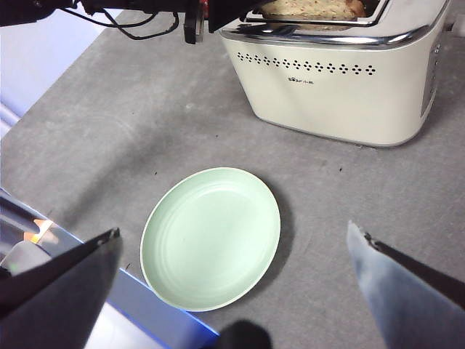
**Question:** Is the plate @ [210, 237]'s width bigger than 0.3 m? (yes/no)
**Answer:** No.

